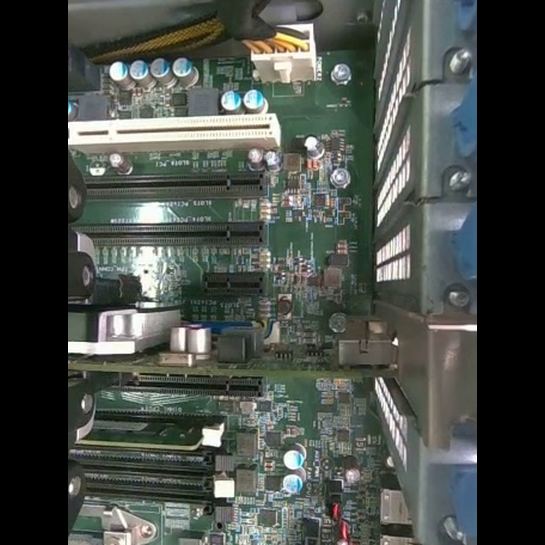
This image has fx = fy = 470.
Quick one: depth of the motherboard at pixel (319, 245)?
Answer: 193 mm
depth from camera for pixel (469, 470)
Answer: 74 mm
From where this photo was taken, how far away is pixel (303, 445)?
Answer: 191 mm
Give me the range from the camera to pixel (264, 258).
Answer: 196 mm
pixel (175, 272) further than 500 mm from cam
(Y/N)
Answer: N
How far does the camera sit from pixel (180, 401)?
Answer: 198 mm
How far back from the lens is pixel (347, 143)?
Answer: 193 mm
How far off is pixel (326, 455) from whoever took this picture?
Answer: 190 mm
